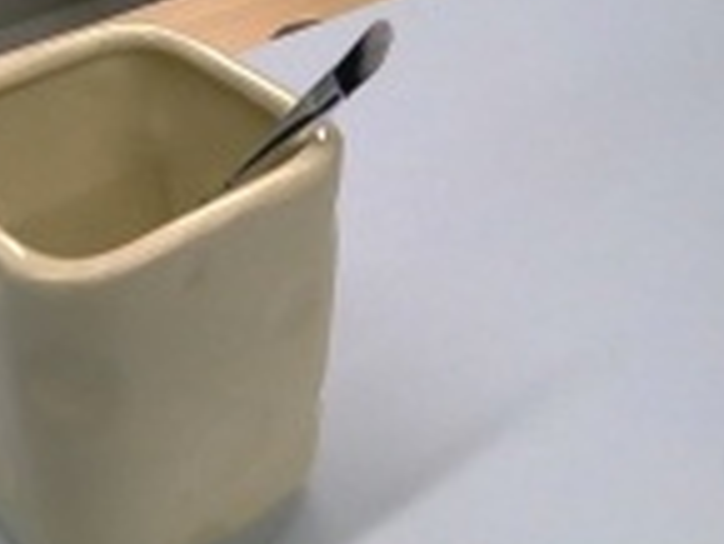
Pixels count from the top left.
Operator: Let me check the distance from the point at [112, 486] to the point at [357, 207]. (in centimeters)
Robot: Somewhere around 18.7cm.
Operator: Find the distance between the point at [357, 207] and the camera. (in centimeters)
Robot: The point at [357, 207] sits about 39.1cm away.
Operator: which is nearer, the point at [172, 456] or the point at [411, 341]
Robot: The point at [172, 456] is in front.
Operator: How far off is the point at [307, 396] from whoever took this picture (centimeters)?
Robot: I'd estimate 25.8cm.
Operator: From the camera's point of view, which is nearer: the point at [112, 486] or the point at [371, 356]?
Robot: Closer: the point at [112, 486]
